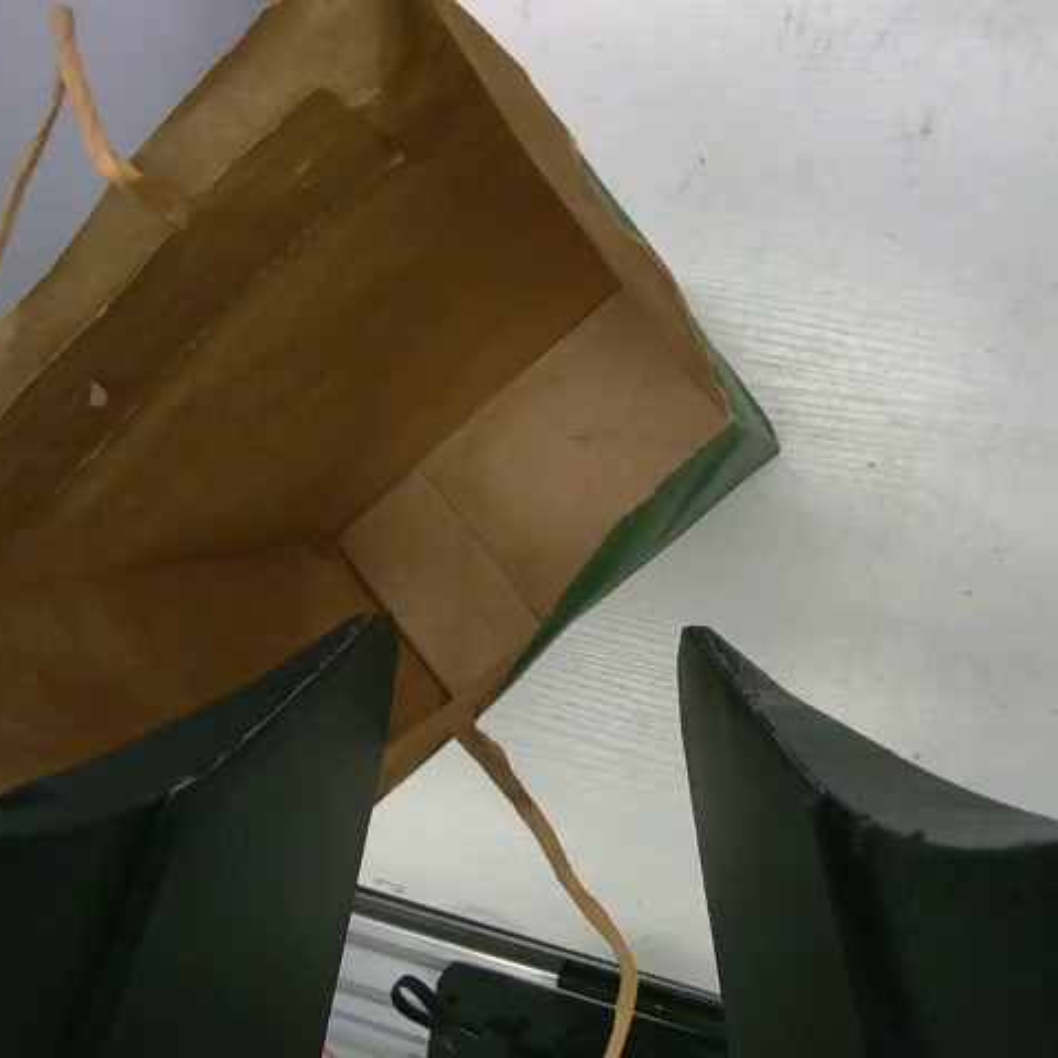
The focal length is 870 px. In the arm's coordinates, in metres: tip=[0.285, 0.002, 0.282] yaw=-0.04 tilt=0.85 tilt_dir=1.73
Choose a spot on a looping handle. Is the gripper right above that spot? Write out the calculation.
Looping handle: pixel (109, 164)
Spot straight below the gripper: (687, 544)
Offset right in the picture ≈ -0.079 m
Offset up in the picture ≈ 0.085 m
Picture right, in the arm's axes = (cos(yaw), sin(yaw)) = (cos(-0.04), sin(-0.04)) = (0.999, -0.040)
Picture up, in the arm's axes = (-sin(yaw), cos(yaw)) = (0.040, 0.999)
Move = offset right × picture right + offset up × picture up = -0.079 × (0.999, -0.040) + 0.085 × (0.040, 0.999) = (-0.076, 0.088) m
Target = tip + move = (0.285, 0.002) + (-0.076, 0.088) = (0.209, 0.090) m
Distance to move = √((-0.076)² + 0.088²) = 0.116 m
Lined up (within 0.02 m)? 0.116 ≥ 0.02, so no
